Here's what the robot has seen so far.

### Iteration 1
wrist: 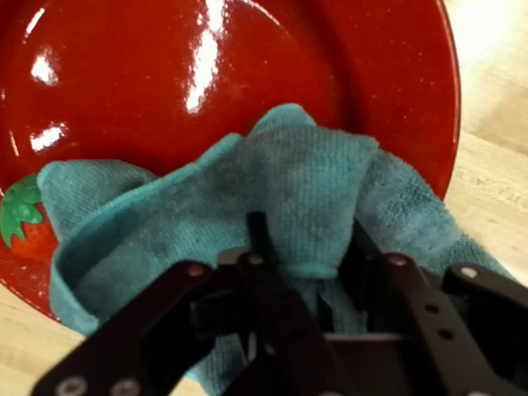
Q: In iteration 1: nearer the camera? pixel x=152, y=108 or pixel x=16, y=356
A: Pixel x=152, y=108.

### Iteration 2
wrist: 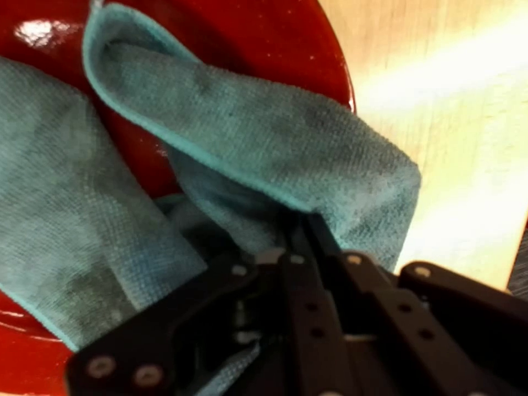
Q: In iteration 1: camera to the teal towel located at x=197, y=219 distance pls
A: 158 mm.
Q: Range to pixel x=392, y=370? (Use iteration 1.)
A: 87 mm.
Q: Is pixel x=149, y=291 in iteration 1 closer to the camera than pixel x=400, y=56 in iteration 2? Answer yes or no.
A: Yes.
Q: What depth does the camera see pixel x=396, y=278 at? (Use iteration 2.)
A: 130 mm.
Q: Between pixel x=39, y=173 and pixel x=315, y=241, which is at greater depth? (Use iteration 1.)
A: Pixel x=39, y=173.
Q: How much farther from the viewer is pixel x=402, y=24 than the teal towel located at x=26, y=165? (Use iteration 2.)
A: 48 mm.
